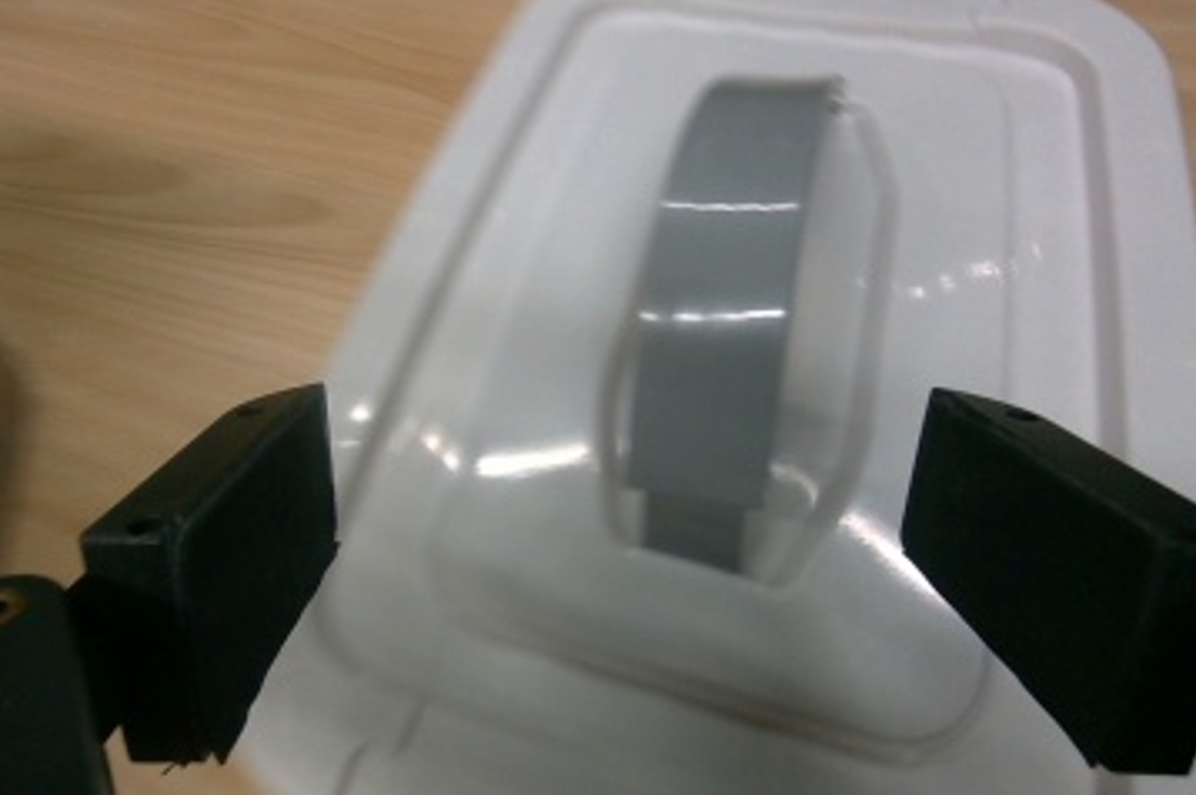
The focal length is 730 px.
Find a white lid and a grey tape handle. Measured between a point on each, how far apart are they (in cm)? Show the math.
White lid: pixel (519, 656), depth ≈ 13.4 cm
Grey tape handle: pixel (723, 255), depth ≈ 12.1 cm
Difference in the image plane ≈ 7.9 cm
Depth difference = 13.4 − 12.1 = 1.3 cm
Total distance = √(difference in the image plane² + depth difference²) = √(7.9² + 1.3²) = 8.0 cm
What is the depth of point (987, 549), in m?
0.077
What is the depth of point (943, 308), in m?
0.162
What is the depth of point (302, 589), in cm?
8.0
